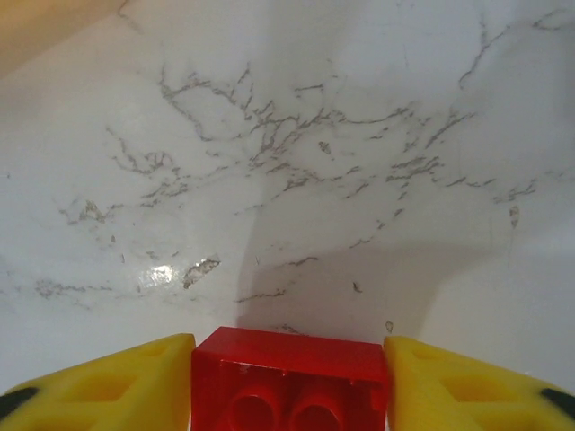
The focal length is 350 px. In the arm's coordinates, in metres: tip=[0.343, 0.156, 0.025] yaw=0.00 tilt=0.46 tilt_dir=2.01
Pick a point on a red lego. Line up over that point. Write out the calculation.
Red lego: at (289, 382)
Going straight down, the gripper lands at: (289, 354)
Gap right in the image ~ 0.002 m
Gap up in the image ~ -0.002 m
Image right, in the arm's axes = (cos(yaw), sin(yaw)) = (cos(0.00), sin(0.00)) = (1.000, 0.000)
Image up, in the arm's axes = (-sin(yaw), cos(yaw)) = (0.000, 1.000)
Move = gap right * image right + gap up * image up = 0.002 * (1.000, 0.000) + (-0.002) * (0.000, 1.000) = (0.002, -0.002) m
Target = tip + move = (0.343, 0.156) + (0.002, -0.002) = (0.345, 0.154) m
Distance to move = sqrt(0.002**2 + (-0.002)**2) = 0.003 m
Lined up before the move (within 0.02 m)? 0.003 < 0.02, so yes
